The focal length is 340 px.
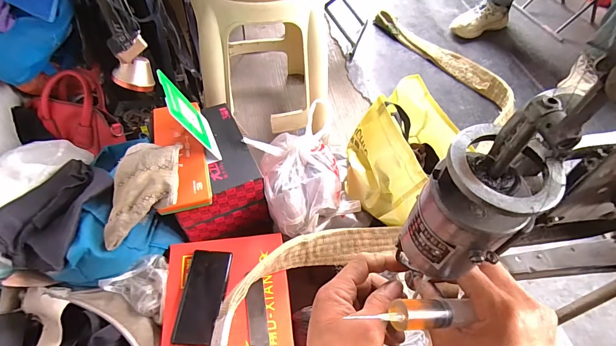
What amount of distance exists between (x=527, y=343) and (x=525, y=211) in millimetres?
130

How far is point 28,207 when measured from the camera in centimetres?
57.3

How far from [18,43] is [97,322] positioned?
52.7 cm

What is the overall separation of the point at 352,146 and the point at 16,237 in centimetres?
65.5

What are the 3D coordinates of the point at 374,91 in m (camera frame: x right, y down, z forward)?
(0.217, -0.265, 1.096)

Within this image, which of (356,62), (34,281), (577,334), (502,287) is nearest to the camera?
(502,287)

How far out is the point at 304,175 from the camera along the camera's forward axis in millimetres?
678

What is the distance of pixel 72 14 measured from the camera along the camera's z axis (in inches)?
25.32

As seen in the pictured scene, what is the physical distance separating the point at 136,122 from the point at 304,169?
49.8 centimetres

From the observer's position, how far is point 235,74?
1075 mm

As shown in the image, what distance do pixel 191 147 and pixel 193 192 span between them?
0.097 m

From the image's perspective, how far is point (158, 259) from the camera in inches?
24.74

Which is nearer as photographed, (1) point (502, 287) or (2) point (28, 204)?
(1) point (502, 287)

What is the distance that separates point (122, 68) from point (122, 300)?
0.425 m

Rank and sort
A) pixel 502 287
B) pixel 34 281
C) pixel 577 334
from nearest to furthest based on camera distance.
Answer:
pixel 502 287 < pixel 34 281 < pixel 577 334

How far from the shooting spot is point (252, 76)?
3.534 feet

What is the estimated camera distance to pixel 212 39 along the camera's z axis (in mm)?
664

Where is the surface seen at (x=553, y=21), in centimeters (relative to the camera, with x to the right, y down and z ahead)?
(99.5, -61.4, 136.3)

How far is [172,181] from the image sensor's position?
1.765ft

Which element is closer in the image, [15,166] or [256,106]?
[15,166]

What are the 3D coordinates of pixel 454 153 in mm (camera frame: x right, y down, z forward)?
(80, -11, 184)

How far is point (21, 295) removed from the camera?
57.7 cm

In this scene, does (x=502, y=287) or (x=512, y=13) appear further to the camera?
(x=512, y=13)
